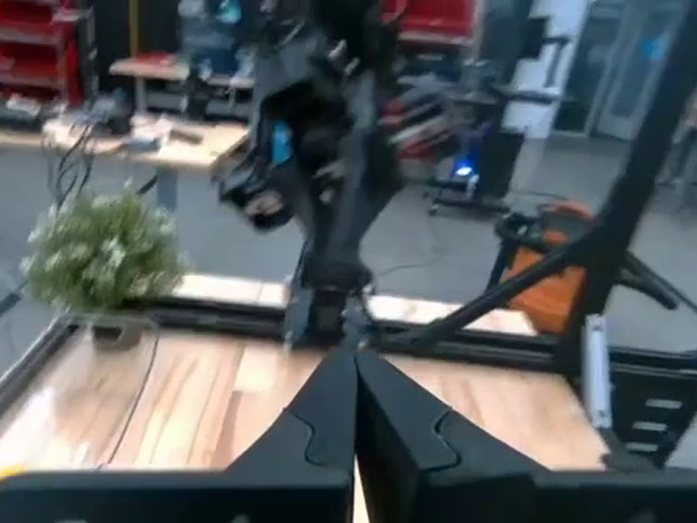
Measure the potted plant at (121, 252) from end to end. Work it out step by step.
Real size ≈ 18.0 cm
Endpoints: (26, 256), (177, 251)
Apparent size = √((177 − 26)² + (256 − 251)²) = 151 px
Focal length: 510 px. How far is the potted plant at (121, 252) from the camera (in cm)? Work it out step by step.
Distance = focal length × real size / apparent size = 510 × 18.0 / 151 = 60.8 cm
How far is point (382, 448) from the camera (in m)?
0.078
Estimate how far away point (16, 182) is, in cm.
363.2
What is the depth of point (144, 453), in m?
0.546
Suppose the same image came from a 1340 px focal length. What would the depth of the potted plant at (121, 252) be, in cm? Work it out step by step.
Distance = focal length × real size / apparent size = 1340 × 18.0 / 151 = 159.7 cm
